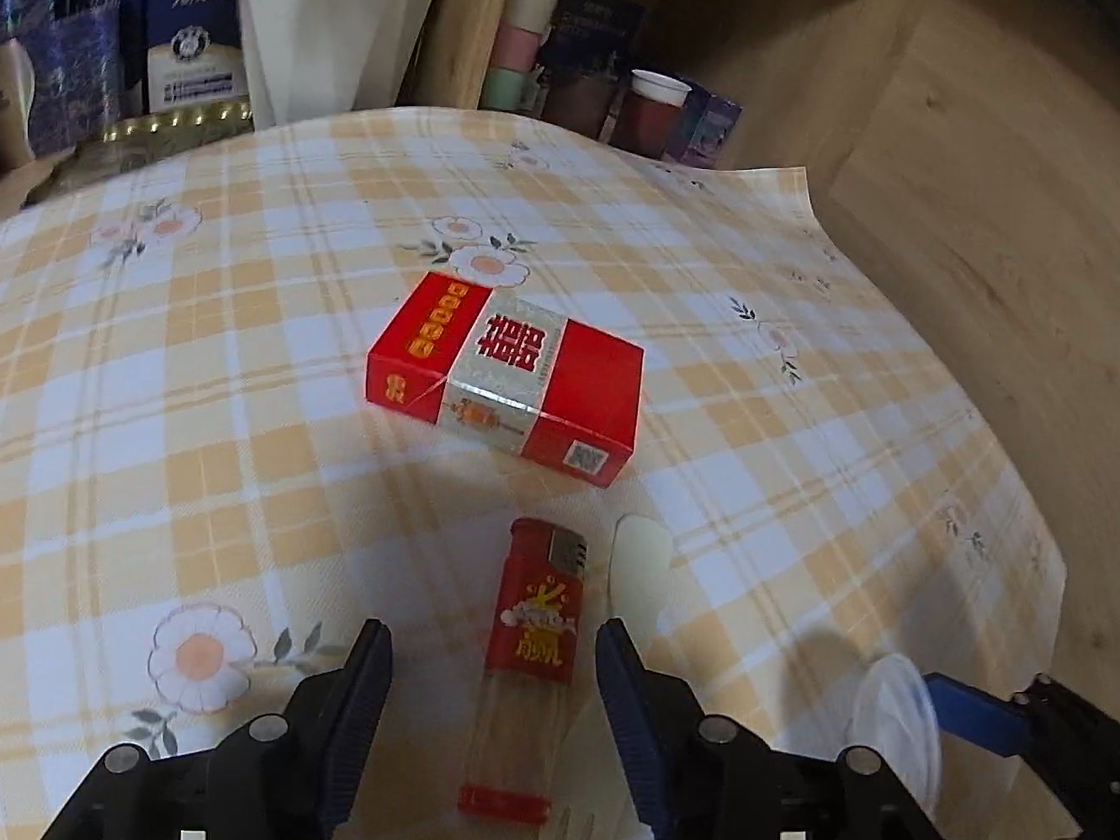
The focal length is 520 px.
If someone viewed this photo upside down, would the red lighter look higher than the red cigarette pack to them?
yes
If you cropped rows off the bottom of the photo one at a time, which of the red lighter or the red cigarette pack would disappear first?
the red lighter
